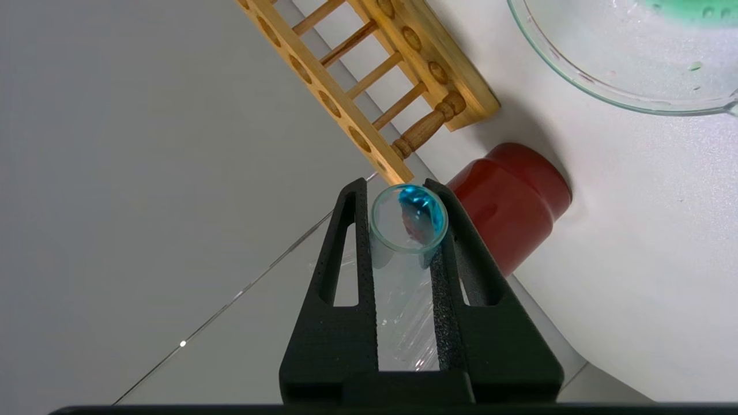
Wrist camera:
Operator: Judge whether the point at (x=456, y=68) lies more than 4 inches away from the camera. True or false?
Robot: True.
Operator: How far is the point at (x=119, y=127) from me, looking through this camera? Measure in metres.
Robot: Approximately 0.401 metres.
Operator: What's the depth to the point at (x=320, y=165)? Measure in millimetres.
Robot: It's 449 millimetres away.
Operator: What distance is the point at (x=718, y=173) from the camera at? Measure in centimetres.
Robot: Depth: 16.1 centimetres.
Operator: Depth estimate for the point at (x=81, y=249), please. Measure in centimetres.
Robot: It's 39.6 centimetres away.
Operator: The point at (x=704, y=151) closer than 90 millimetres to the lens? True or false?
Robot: False.
